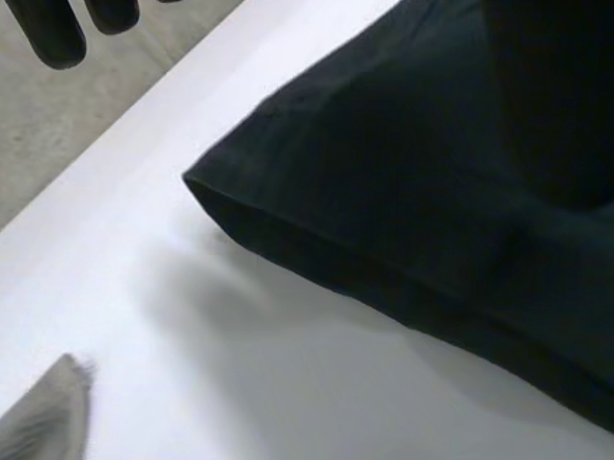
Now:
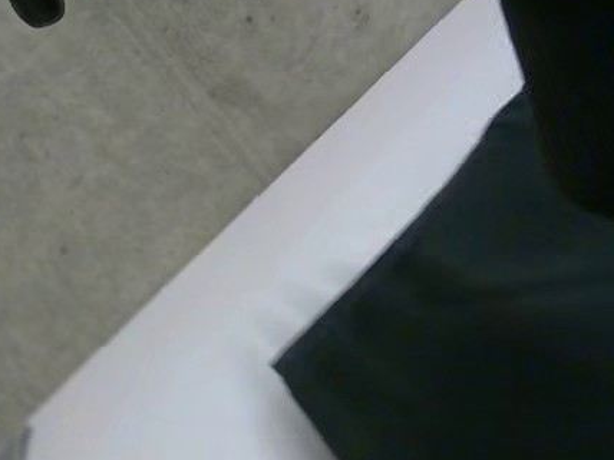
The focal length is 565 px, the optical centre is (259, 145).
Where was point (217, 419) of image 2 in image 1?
[122, 275]
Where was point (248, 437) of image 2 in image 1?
[162, 282]
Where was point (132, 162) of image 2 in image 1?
[9, 38]
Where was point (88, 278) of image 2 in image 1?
out of view
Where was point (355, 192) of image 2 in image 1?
[269, 50]
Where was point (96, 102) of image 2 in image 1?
out of view
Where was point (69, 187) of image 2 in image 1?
out of view
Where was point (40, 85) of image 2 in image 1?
out of view
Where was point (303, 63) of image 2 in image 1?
out of view
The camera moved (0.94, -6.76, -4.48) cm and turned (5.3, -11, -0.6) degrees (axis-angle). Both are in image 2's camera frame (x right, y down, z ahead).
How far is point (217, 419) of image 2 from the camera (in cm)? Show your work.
In image 1: (122, 275)
Lens distortion: small
Corrected for the turn = (122, 275) rotated by (-5.3, 11, 0.6) degrees = (229, 326)
Parallax in y = 326 - 419 = -93 px
Pixels from centre = 326 - 145 = 181 px
Depth = (focal length * move down - pixels from centre * move ahead) / parallax = (565 * (-6.76) - 181 * (-4.48)) / (-93) = (-3819.4 - (-810.88)) / (-93) = -3008.52 / (-93) = 32.3 cm
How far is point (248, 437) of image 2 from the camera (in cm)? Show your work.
In image 1: (162, 282)
Lens distortion: small
Corrected for the turn = (162, 282) rotated by (-5.3, 11, 0.6) degrees = (269, 336)
Parallax in y = 336 - 437 = -101 px
Pixels from centre = 336 - 145 = 191 px
Depth = (focal length * move down - pixels from centre * move ahead) / parallax = (565 * (-6.76) - 191 * (-4.48)) / (-101) = (-3819.4 - (-855.68)) / (-101) = -2963.72 / (-101) = 29.3 cm
